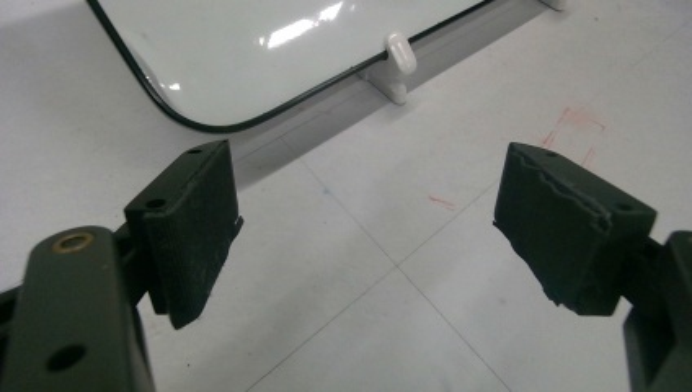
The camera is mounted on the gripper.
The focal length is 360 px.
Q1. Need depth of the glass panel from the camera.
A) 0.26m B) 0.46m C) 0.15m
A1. C

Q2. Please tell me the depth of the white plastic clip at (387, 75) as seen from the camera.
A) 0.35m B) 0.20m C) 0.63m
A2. B

